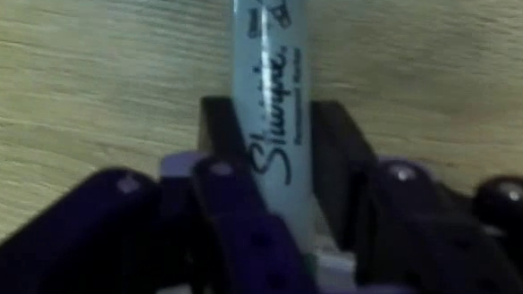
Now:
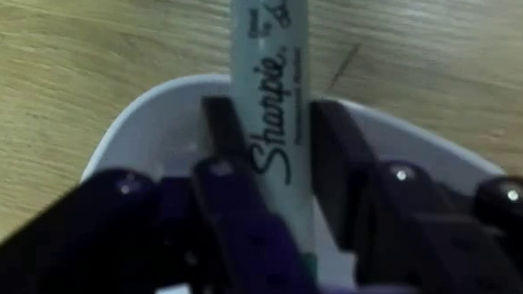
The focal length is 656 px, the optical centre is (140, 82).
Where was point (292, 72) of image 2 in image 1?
moved
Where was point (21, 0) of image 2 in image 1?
out of view
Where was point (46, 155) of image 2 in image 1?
hidden
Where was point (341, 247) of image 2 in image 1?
on the gripper
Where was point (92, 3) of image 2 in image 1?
[62, 109]
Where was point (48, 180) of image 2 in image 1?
out of view
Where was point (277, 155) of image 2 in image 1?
moved
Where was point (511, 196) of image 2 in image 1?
on the gripper
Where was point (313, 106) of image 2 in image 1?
on the gripper
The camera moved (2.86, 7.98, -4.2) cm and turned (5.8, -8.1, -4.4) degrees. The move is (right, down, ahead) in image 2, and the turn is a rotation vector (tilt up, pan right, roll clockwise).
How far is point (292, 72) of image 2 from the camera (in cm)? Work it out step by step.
Match in image 1: it moved, so can't triangulate
Depth ≈ 16.7 cm
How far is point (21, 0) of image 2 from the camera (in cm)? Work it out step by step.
Match in image 1: out of view, so can't triangulate
Depth ≈ 34.2 cm
